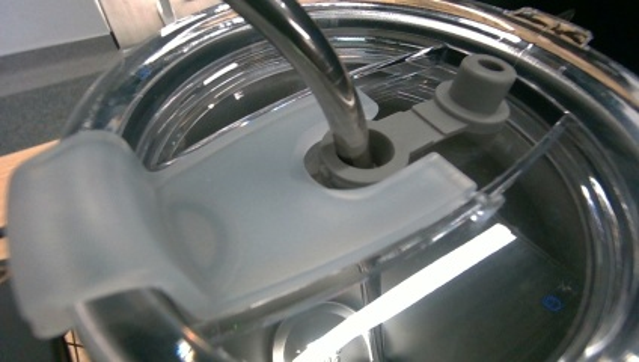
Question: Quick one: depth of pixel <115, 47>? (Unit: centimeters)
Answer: Roughly 138.6cm.

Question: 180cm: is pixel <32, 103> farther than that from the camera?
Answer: no

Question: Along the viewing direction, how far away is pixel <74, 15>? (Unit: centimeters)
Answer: Roughly 126.8cm.

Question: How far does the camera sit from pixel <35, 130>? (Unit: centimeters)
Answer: I'd say 110.9cm.

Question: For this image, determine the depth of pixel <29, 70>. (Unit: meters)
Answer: The camera is 1.290m from pixel <29, 70>.

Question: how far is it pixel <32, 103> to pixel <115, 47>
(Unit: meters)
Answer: About 0.392m, straight-line.

